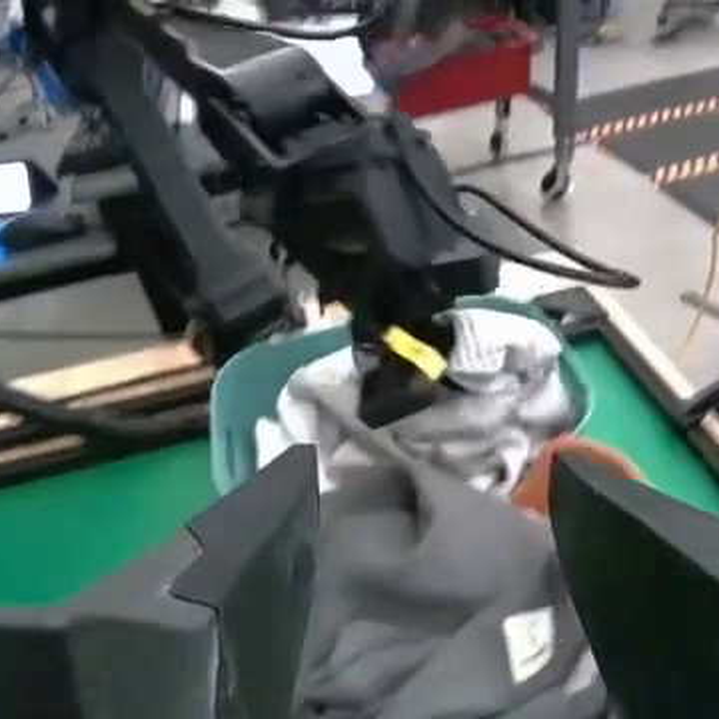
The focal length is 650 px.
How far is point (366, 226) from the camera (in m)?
0.34
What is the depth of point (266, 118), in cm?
35.9
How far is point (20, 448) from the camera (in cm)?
65.7
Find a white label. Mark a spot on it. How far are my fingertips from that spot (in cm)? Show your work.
Where the fingertips would meet: at (438, 471), depth ≈ 10.9 cm
White label: at (530, 628), depth ≈ 31.6 cm
Forward = object depth - fingertip depth = 31.6 - 10.9 = 20.7 cm
Right of the fingertips ≈ 6.6 cm
Down from the fingertips ≈ 11.3 cm
Straight-line distance = √(forward² + right² + down²) = √(20.7² + 6.6² + 11.3²) = 24.5 cm
